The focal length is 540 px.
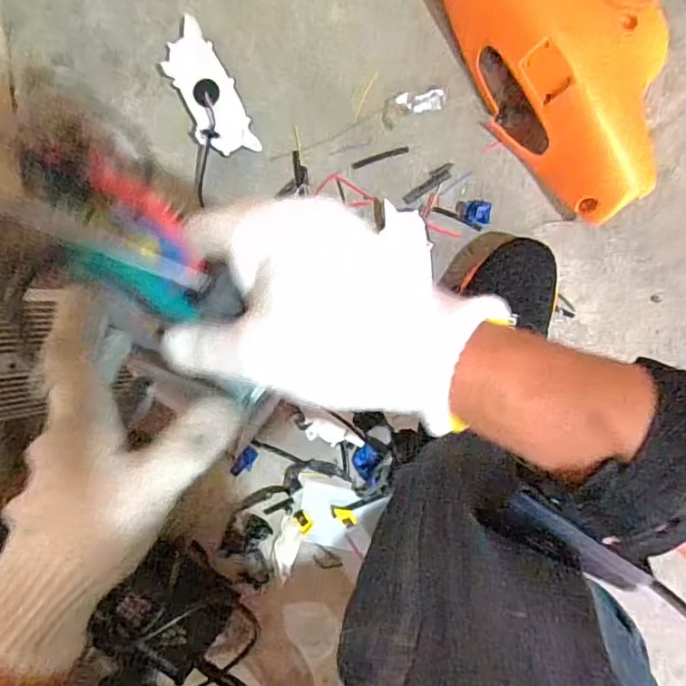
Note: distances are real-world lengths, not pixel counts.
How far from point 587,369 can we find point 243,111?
0.522 metres

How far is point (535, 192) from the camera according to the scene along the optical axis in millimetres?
586

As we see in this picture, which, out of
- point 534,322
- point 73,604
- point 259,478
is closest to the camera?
point 73,604

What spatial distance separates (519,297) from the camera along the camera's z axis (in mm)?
557

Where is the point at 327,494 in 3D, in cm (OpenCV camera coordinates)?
(-1.9, 18.2, 64.5)

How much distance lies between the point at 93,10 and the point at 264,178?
0.258 metres

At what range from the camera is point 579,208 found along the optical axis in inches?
21.81

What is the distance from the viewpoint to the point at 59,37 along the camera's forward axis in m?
0.597

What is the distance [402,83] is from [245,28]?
179mm

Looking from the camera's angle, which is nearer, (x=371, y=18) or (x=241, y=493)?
(x=371, y=18)

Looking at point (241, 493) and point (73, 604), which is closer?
point (73, 604)

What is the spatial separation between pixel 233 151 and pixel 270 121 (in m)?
0.053

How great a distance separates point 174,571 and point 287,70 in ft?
1.942

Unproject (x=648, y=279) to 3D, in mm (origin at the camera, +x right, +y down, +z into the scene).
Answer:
(333, -70, 589)

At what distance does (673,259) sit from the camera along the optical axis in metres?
0.582

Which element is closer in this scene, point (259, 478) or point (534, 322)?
point (534, 322)

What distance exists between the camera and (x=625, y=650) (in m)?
0.439

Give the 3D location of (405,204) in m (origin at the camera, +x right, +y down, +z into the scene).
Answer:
(0.069, -0.153, 0.598)

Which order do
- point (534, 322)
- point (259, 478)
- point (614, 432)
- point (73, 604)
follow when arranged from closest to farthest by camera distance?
1. point (614, 432)
2. point (73, 604)
3. point (534, 322)
4. point (259, 478)

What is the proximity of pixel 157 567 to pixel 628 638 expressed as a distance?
0.497m

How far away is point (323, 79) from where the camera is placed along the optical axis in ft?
1.936

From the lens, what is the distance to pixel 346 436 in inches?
24.13

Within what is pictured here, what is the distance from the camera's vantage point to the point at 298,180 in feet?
1.992
